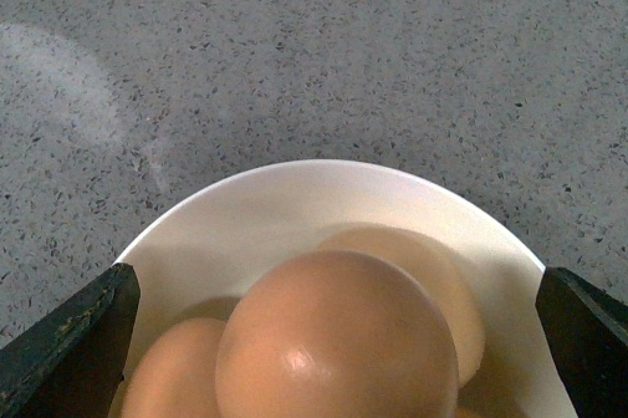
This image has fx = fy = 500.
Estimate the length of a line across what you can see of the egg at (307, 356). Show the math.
Actual span ≈ 4.2 cm
Edges: (218, 356), (454, 356)
Span in the image = 454 − 218 = 236 px
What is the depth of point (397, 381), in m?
0.078
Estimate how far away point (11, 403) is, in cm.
6.3
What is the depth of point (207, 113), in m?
0.211
